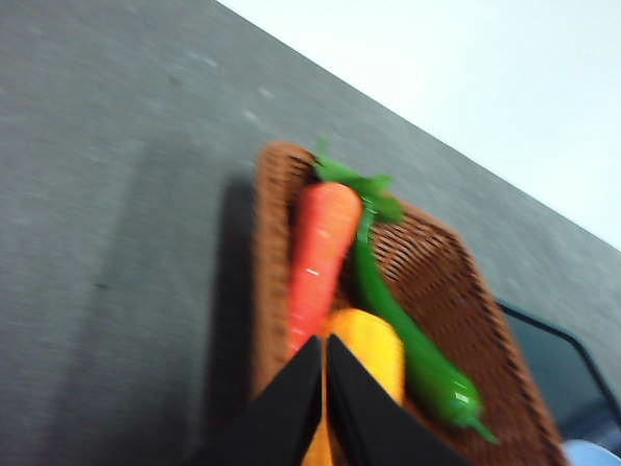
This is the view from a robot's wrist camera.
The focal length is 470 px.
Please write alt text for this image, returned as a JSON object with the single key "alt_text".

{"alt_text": "Black gripper tips reaching into a brown container of red, green and yellow-orange produce-like items on a dark grey surface."}

I need to know: is the basket at (442, 285) nearer the camera than the spot at (548, 223) is? True or false?

true

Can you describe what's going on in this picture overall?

A brown container sits on a dark grey surface, holding a red-orange carrot-like item with green leaves, a long green vegetable-like item and something yellow-orange. The black tips of a gripper reach in from the bottom edge. Part of a dark object and something light blue can be seen at the lower right, and the background beyond the surface is pale.

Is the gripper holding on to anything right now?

Its dark tips are right by a yellow-orange item in the brown container, but it isn't clear whether they are gripping it.

